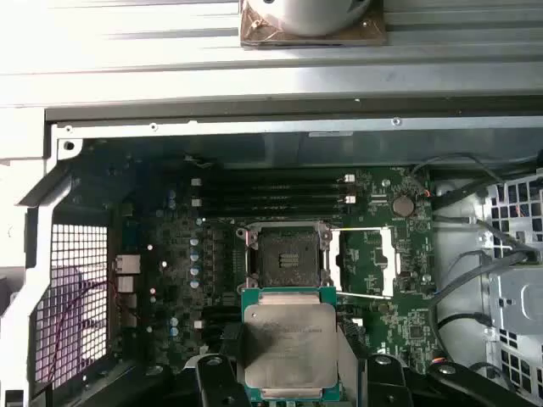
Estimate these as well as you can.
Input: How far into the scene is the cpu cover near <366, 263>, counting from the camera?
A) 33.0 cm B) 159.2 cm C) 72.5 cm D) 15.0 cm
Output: A)
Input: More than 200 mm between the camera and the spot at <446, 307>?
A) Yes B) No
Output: A)
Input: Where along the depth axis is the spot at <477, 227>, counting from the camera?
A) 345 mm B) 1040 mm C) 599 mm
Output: A)
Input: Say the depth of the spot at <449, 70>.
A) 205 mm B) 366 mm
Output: B)
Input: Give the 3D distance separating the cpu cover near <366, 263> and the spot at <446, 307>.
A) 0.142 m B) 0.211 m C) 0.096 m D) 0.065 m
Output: C)
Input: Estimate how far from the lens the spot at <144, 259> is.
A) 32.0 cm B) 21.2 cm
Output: A)
